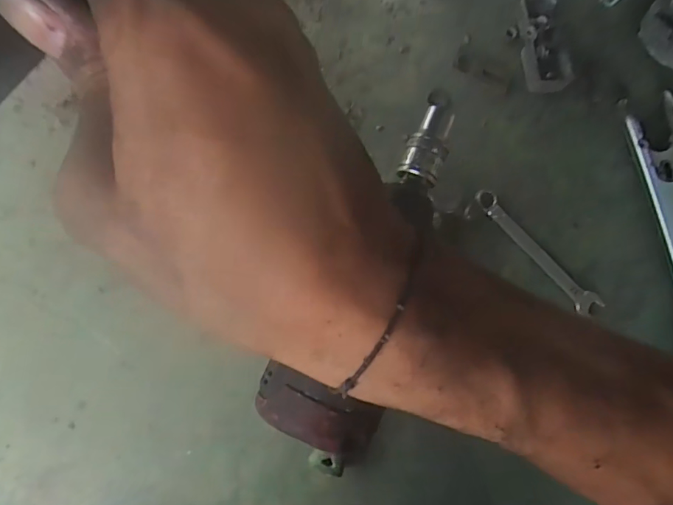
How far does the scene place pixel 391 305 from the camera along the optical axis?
0.131 metres

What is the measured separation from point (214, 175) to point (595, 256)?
507mm

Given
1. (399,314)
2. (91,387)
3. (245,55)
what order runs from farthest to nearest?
(91,387) → (399,314) → (245,55)

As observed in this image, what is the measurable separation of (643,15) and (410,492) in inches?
20.82

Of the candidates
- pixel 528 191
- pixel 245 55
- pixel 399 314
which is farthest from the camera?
pixel 528 191

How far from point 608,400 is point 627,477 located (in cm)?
2.6

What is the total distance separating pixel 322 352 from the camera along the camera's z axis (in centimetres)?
13.0

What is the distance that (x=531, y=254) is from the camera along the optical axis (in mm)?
490

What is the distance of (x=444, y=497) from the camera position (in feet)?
1.446

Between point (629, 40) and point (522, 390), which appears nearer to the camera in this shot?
point (522, 390)

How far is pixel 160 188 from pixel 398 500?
42.7 centimetres

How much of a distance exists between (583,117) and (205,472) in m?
0.500

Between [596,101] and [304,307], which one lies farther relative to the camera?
[596,101]

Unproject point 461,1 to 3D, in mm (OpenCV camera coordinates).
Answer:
(126, -254, 511)

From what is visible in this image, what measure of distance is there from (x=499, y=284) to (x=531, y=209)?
1.250ft

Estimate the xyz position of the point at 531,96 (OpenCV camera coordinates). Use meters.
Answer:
(0.197, -0.157, 0.506)

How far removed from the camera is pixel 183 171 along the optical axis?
107mm

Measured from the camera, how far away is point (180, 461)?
1.444 feet

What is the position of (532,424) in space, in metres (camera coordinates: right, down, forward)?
(0.055, 0.048, 0.140)

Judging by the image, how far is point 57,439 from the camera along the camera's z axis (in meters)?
0.430

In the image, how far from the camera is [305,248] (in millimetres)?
118

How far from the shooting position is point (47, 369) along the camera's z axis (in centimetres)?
43.8

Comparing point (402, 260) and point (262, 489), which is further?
point (262, 489)
